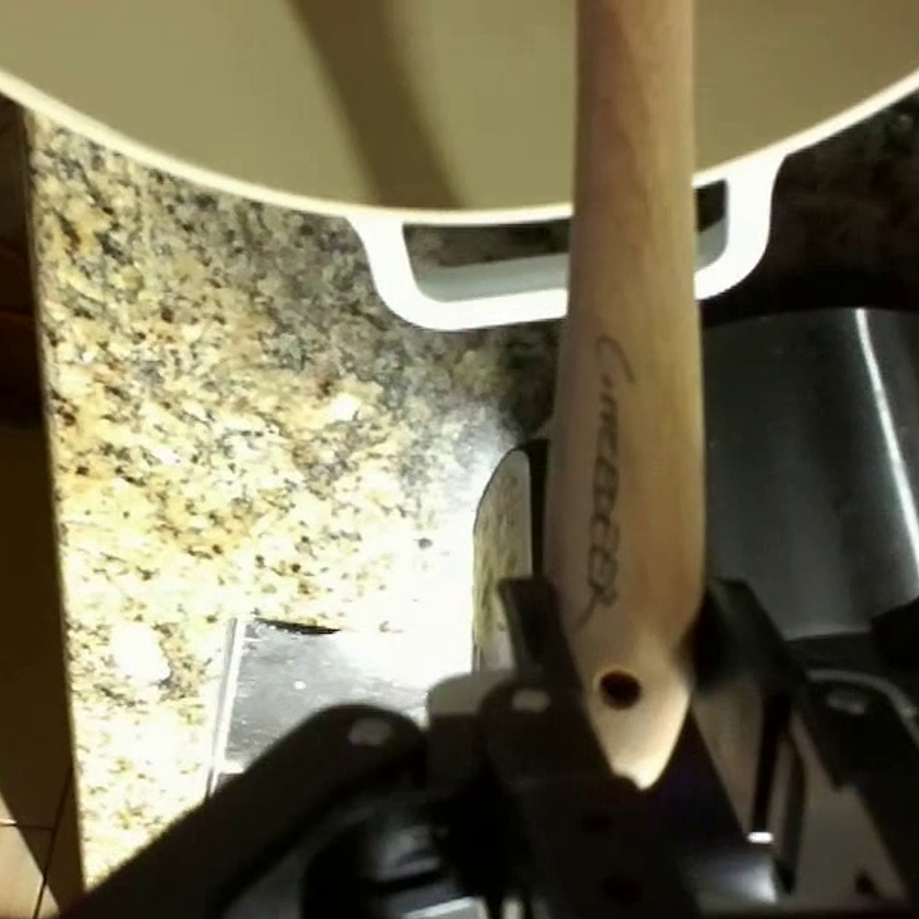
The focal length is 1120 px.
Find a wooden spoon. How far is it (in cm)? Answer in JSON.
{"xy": [625, 459], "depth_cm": 16.4}
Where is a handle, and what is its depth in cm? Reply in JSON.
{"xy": [509, 291], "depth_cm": 23.6}
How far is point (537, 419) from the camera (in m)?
0.505
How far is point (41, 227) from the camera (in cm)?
42.9
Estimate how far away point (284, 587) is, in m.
0.618
